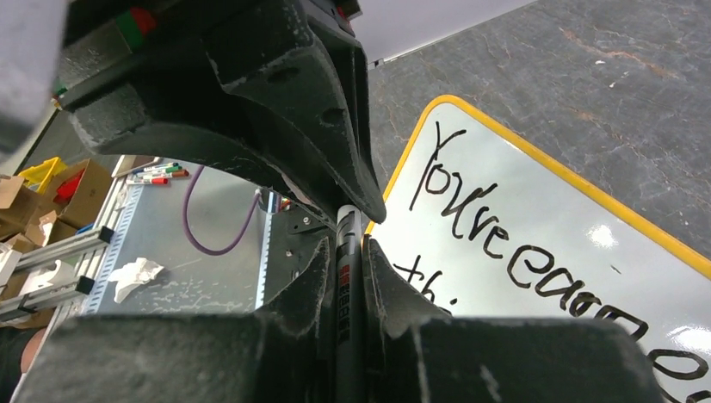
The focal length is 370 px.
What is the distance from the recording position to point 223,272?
0.564 meters

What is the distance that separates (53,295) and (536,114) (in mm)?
870

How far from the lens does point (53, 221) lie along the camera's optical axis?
2.225 meters

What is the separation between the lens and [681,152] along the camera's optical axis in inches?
15.29

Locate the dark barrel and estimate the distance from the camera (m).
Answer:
(348, 281), 0.109 m

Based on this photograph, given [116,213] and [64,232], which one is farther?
[64,232]

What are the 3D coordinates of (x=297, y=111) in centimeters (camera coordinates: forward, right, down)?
(10.6, -1.6, -2.6)

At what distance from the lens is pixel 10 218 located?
2213mm

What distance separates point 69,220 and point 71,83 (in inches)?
109.35

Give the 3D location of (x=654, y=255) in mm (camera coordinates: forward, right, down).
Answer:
(176, 143, 26)

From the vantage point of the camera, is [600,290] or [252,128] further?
[600,290]

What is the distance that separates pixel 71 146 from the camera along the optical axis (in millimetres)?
3311

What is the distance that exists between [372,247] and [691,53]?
0.546m

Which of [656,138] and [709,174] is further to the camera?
[656,138]

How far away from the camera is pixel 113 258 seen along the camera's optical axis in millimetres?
700

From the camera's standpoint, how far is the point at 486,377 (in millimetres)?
31

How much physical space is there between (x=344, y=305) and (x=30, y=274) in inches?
38.27

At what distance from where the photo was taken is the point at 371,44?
2.453ft
